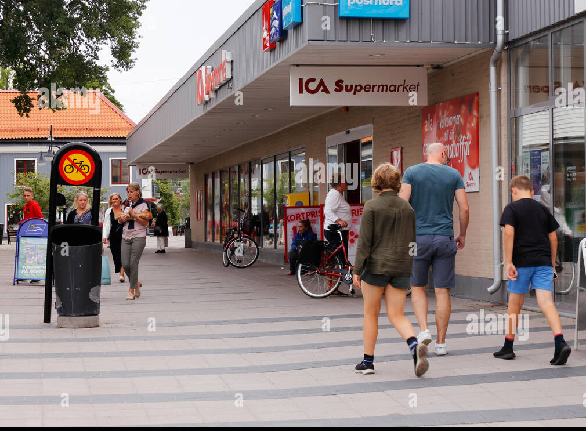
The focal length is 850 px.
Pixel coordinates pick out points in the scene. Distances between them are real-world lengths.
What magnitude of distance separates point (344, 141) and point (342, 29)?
616cm

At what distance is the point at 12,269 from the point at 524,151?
14.4 m

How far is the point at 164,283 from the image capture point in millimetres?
16512

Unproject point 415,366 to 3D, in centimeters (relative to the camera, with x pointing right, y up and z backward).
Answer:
(96, -119, -662)

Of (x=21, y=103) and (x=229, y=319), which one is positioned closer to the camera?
(x=229, y=319)

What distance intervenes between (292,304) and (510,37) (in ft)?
15.6

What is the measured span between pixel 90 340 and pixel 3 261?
17046 millimetres

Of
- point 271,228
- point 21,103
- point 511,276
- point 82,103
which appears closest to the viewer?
point 511,276

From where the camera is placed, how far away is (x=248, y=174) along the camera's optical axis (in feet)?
84.4

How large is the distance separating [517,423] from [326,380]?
193cm

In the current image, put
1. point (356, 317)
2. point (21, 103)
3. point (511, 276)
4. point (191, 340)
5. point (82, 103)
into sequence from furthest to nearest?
point (82, 103) > point (21, 103) > point (356, 317) > point (191, 340) > point (511, 276)

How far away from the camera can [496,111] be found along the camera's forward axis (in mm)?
11299

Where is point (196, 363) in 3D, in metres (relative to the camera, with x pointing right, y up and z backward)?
(-0.88, -1.34, -7.74)

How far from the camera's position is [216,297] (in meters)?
13.4

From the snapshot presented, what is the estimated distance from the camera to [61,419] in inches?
222

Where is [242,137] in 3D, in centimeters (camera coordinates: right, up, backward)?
(-139, 217, -2349)

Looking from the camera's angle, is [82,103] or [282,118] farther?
[82,103]

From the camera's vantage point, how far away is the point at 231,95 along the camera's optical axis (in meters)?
15.3

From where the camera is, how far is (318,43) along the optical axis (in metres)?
10.8

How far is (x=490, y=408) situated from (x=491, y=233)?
603 centimetres

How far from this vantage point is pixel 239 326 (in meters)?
10.1

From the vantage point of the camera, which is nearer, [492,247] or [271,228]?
[492,247]

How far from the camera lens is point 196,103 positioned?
60.4 ft
